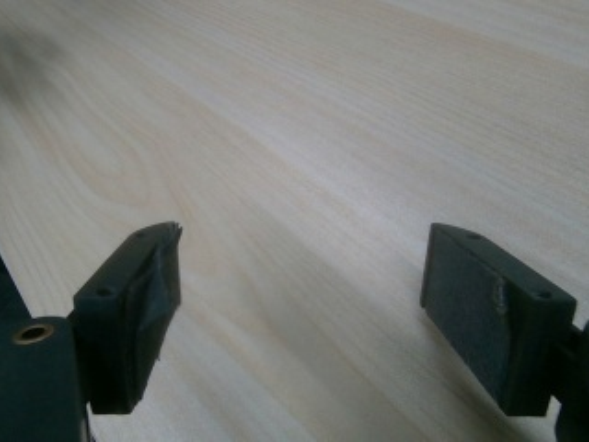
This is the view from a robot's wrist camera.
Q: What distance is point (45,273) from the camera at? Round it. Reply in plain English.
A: From the lens, point (45,273) is about 16 cm away.
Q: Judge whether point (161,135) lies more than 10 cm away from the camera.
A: Yep
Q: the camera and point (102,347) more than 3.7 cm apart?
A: Yep
